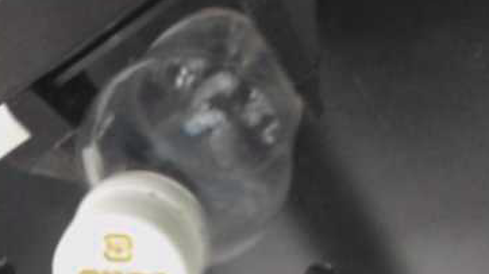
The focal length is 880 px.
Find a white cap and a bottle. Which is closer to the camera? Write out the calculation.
White cap: pixel (133, 251), depth ~ 18.1 cm
Bottle: pixel (187, 137), depth ~ 23.3 cm
Comparison: 18.1 < 23.3
Closer to the camera: white cap
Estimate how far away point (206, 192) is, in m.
0.228
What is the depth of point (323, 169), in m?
0.358
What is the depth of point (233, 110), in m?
0.240
